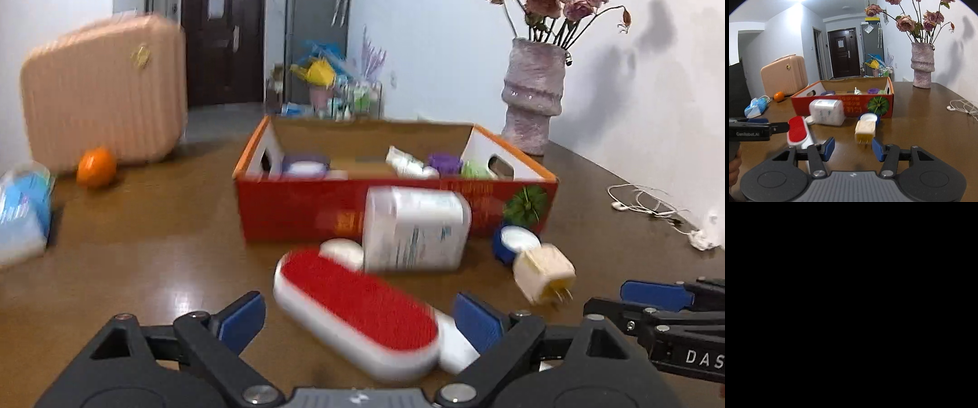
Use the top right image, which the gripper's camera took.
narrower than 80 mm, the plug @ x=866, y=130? Yes
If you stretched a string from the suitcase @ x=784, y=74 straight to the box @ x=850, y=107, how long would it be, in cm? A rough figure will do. About 51 cm
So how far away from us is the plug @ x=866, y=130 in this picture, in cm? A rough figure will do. About 23 cm
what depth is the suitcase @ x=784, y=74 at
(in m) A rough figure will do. About 0.57 m
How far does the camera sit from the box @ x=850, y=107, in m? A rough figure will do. About 0.32 m
